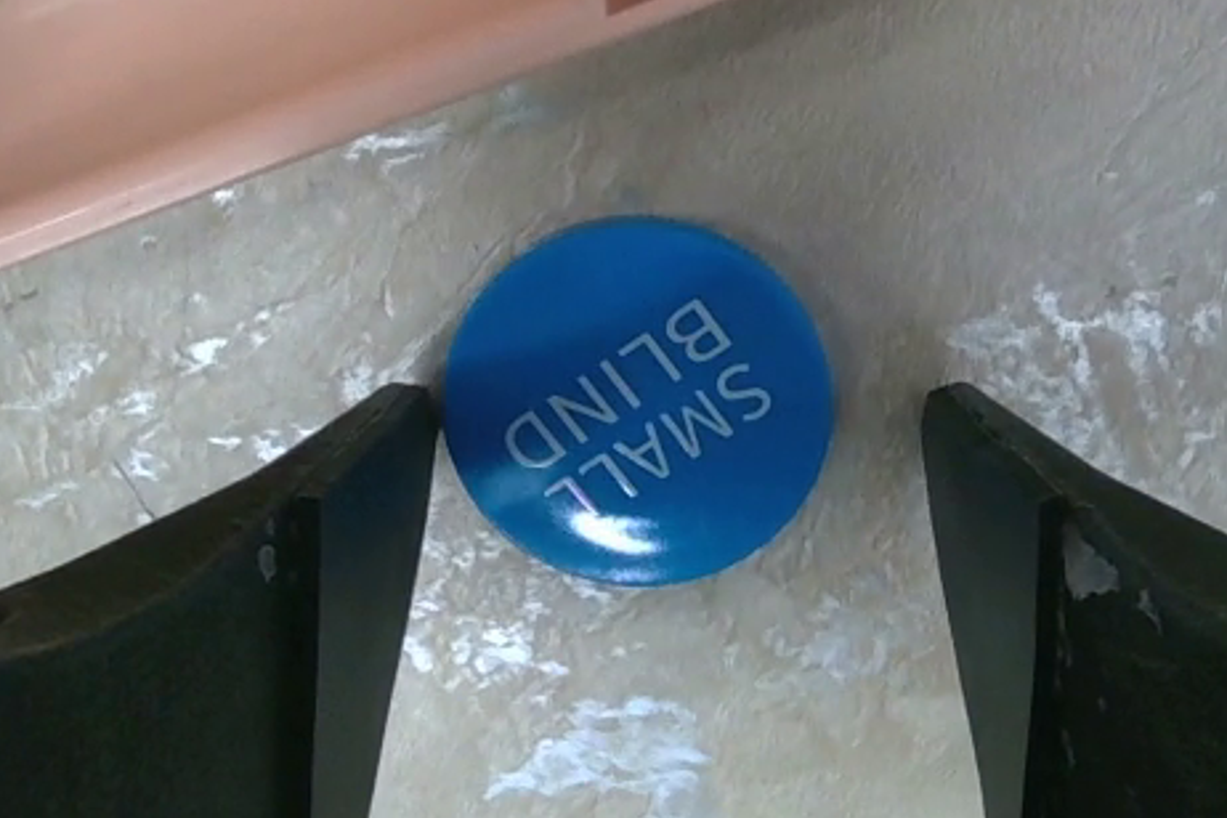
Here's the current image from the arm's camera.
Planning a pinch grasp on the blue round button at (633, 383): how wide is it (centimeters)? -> I'd say 5.0 centimeters.
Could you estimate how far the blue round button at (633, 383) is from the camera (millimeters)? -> It's 146 millimeters away.
